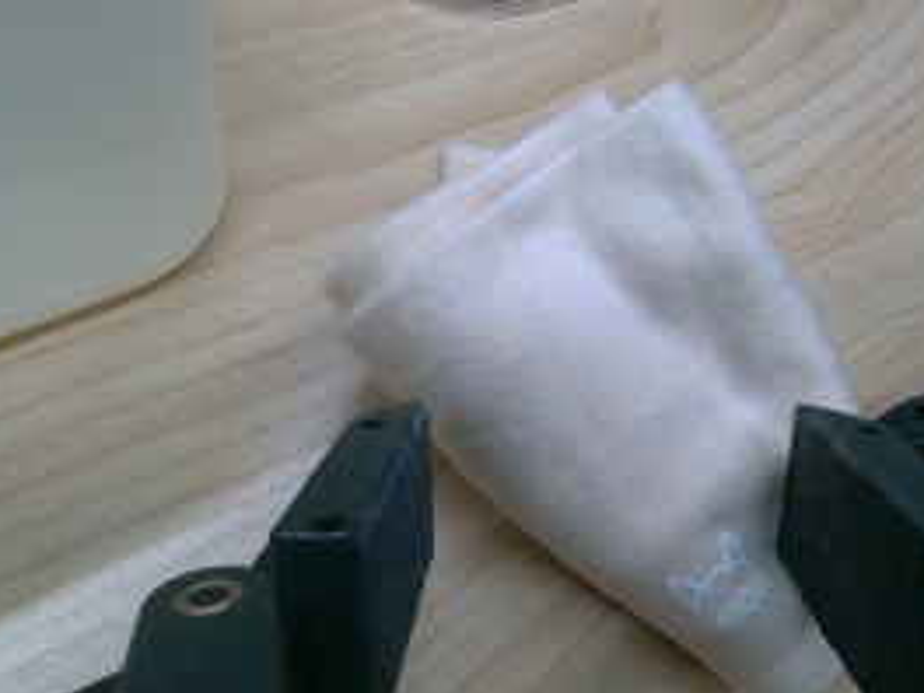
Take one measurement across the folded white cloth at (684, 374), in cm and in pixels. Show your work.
Real size ~ 4.8 cm
Edge pixels: (520, 523), (792, 277)
Size in the image = sqrt((792 - 520)**2 + (523 - 277)**2) = 367 px
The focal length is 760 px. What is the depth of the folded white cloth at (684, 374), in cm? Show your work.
Depth = focal length * real size / size in the image = 760 * 4.8 / 367 = 9.9 cm
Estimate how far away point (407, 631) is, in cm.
8.4
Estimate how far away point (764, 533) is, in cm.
9.8
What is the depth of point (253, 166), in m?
0.15
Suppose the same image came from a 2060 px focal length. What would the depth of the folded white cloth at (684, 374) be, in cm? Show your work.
Depth = focal length * real size / size in the image = 2060 * 4.8 / 367 = 26.9 cm
